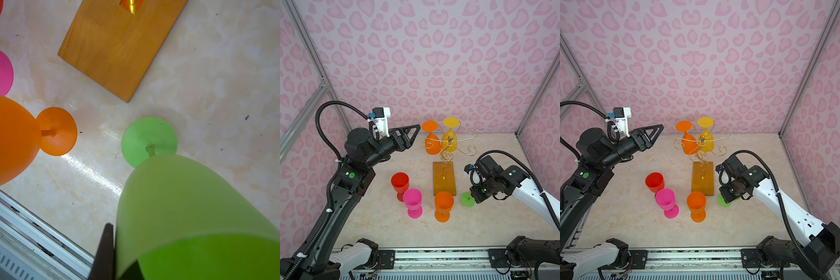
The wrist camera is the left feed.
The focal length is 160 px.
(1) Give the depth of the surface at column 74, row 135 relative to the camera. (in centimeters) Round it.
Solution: about 24 centimeters
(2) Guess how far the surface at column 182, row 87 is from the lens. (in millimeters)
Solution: about 244 millimeters
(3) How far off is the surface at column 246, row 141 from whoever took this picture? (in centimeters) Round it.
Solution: about 26 centimeters
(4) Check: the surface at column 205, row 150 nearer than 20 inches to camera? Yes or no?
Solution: yes
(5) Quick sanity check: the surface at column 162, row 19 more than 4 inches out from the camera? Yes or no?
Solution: yes
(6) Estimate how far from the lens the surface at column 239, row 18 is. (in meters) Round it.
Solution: about 0.24 meters
